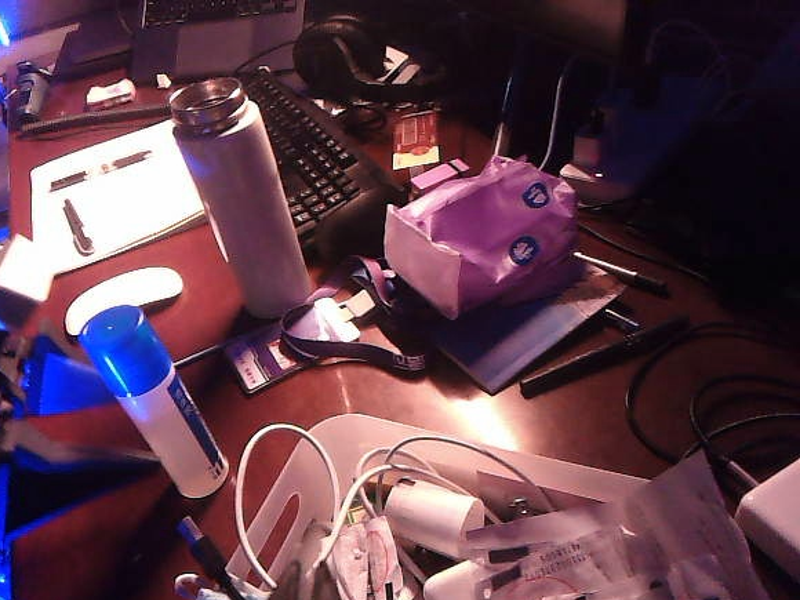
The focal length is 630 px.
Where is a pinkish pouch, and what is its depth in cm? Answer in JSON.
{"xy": [491, 236], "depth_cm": 48.8}
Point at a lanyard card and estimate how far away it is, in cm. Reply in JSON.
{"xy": [271, 359], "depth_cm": 52.6}
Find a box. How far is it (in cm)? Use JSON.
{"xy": [337, 454], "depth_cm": 35.4}
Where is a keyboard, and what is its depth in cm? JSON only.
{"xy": [309, 152], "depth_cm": 72.0}
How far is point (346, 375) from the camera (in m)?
0.502
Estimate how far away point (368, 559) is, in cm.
32.4
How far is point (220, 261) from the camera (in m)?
0.650
